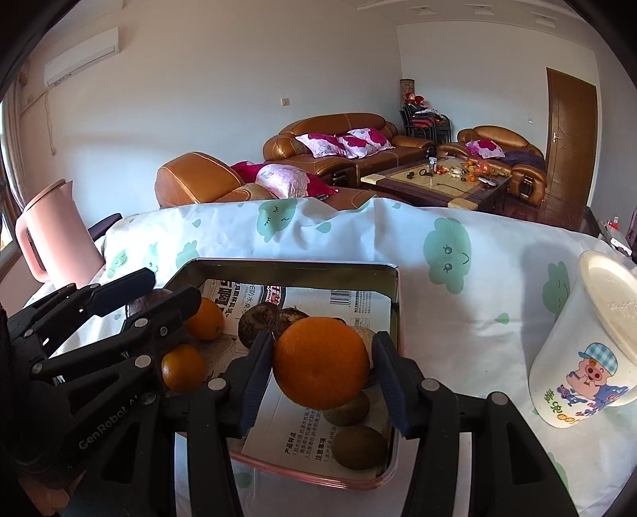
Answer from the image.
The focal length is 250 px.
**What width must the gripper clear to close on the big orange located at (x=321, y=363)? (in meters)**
0.041

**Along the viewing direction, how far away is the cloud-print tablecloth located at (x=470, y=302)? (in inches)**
7.1

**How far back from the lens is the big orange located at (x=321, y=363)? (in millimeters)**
90

